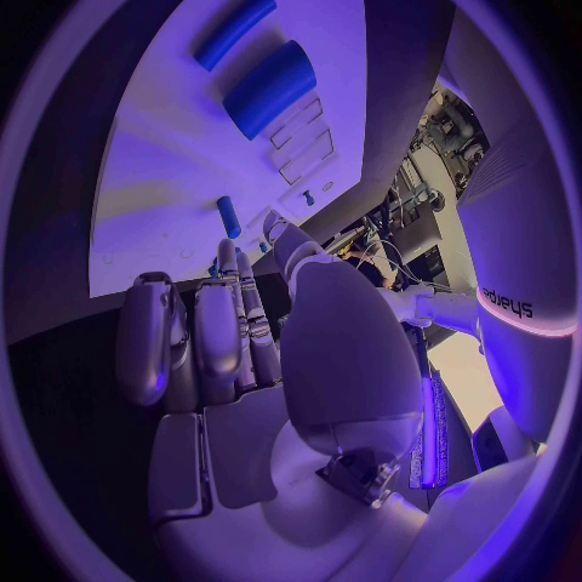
**Do you think the surface at (x=401, y=180) or the small peg at (x=228, y=215) is closer to the camera? Use a full sentence.**
From the camera's viewpoint, the closer of the surface at (x=401, y=180) and the small peg at (x=228, y=215) is the small peg at (x=228, y=215).

**Do you think the surface at (x=200, y=244) or the surface at (x=246, y=181) is closer to the camera? Use a full sentence.**
From the camera's viewpoint, the closer of the surface at (x=200, y=244) and the surface at (x=246, y=181) is the surface at (x=246, y=181).

**Do you think the surface at (x=346, y=142) or the surface at (x=358, y=160) is closer to the camera? Use a full sentence.**
From the camera's viewpoint, the closer of the surface at (x=346, y=142) and the surface at (x=358, y=160) is the surface at (x=346, y=142).

**Do you think the surface at (x=211, y=144) or the surface at (x=203, y=240) is closer to the camera? Use a full sentence.**
From the camera's viewpoint, the closer of the surface at (x=211, y=144) and the surface at (x=203, y=240) is the surface at (x=211, y=144).

**Can you estimate how far the surface at (x=211, y=144) is from the small peg at (x=228, y=215), in centimetres? Use a full sentence.**
In the real scene, the small peg at (x=228, y=215) and the surface at (x=211, y=144) are separated by 6.5cm, point to point.

